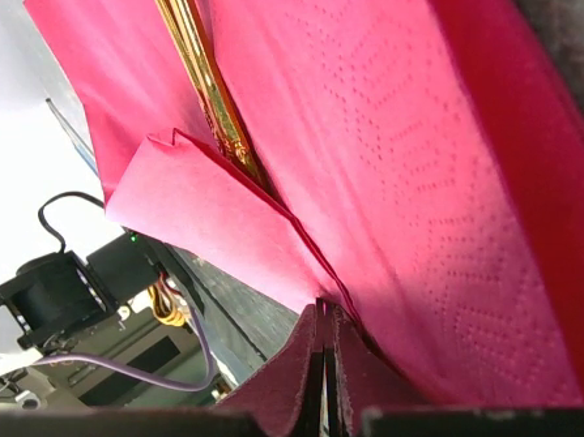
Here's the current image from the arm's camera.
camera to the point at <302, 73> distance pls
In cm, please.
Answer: Approx. 8.3 centimeters
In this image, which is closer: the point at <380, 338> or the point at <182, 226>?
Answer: The point at <380, 338>
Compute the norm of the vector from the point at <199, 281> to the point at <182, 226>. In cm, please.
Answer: Approx. 29.2 centimeters
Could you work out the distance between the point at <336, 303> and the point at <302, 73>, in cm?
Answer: Approx. 7.3 centimeters
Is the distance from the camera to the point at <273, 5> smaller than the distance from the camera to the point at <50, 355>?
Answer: Yes
